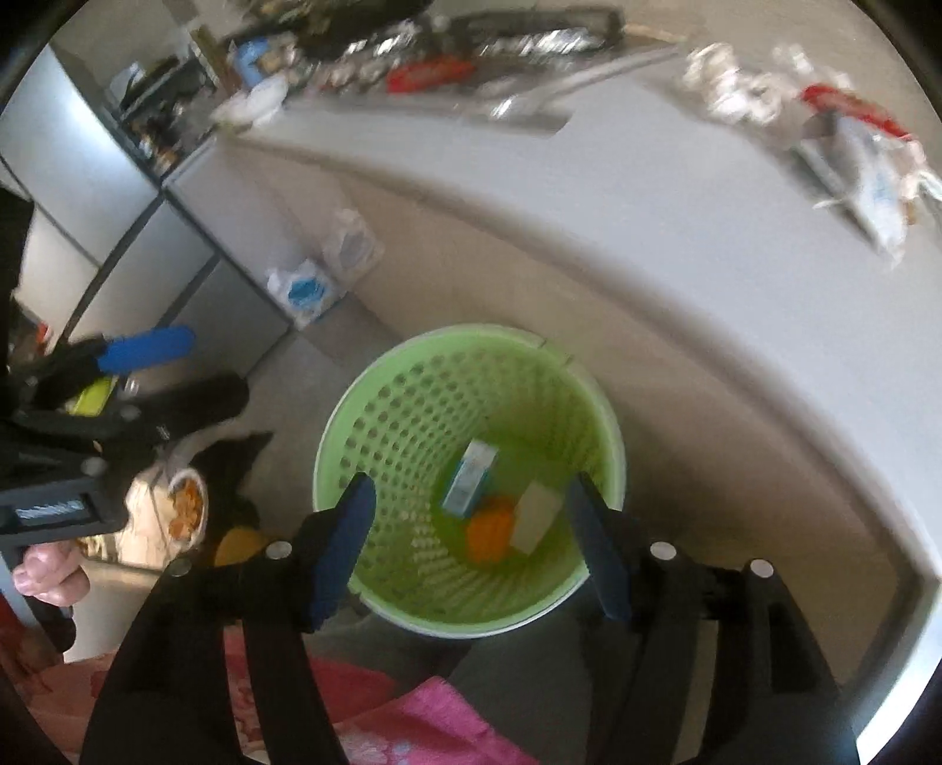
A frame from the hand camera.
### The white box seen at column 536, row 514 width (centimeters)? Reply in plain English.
The white box seen at column 536, row 514 measures 5.8 cm across.

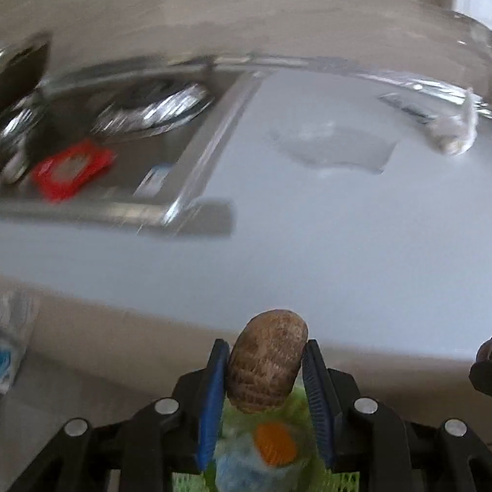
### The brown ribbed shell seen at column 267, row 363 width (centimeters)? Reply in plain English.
The brown ribbed shell seen at column 267, row 363 measures 2.5 cm across.

